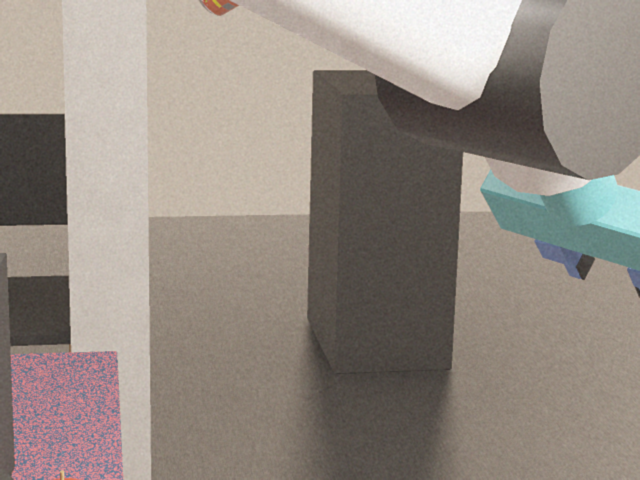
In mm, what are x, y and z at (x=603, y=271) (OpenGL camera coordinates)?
(1073, -119, -4901)

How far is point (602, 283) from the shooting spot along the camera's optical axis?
15.575ft

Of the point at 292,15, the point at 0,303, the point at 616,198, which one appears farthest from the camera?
the point at 0,303

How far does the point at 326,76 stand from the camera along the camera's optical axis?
3.914 metres

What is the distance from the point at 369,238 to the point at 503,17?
306.3 centimetres

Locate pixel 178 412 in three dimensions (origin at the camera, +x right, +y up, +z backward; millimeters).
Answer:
(-380, -463, -3477)

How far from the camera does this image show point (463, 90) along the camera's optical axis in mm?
646

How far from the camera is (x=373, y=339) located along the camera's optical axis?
12.374 ft

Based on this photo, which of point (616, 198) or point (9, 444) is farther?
point (9, 444)

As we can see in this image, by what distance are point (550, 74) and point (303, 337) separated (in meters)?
3.495

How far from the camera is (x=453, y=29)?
61.7 cm

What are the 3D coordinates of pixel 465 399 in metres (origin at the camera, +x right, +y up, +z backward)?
(0.406, -0.446, -3.617)

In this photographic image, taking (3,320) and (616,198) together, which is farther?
(3,320)

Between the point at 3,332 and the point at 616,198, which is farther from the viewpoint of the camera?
the point at 3,332

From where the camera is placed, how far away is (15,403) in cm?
111.5

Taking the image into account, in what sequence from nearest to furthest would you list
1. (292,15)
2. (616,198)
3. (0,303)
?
(292,15) → (616,198) → (0,303)

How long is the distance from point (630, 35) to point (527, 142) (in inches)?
3.03

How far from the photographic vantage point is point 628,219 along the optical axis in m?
0.781

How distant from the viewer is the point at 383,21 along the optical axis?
0.603 metres

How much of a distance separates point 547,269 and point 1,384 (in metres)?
4.123

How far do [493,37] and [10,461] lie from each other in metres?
0.538

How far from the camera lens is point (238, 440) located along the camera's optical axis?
3.309 meters

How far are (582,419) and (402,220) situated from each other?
74.4 cm
